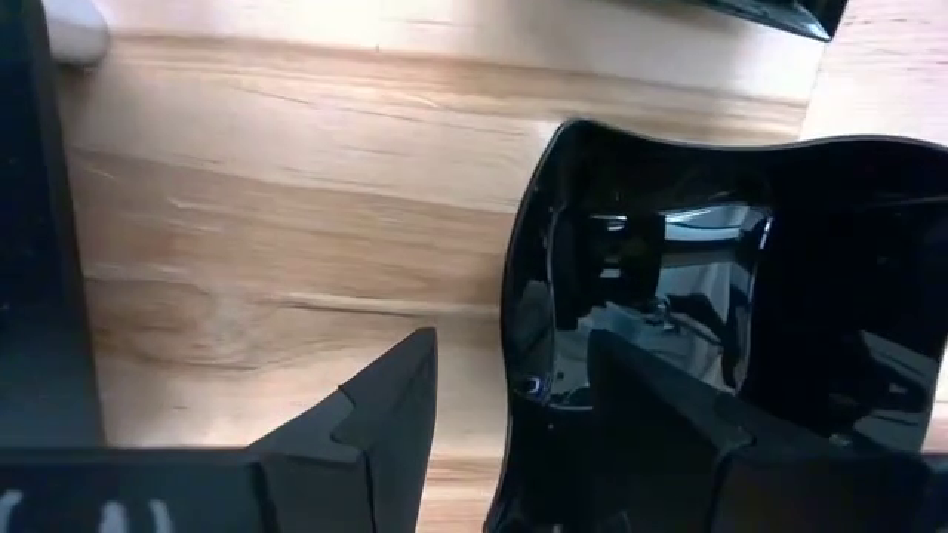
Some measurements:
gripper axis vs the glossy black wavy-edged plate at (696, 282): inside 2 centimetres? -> Nope.
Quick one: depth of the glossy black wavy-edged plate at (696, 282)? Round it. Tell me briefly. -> Roughly 12 centimetres.
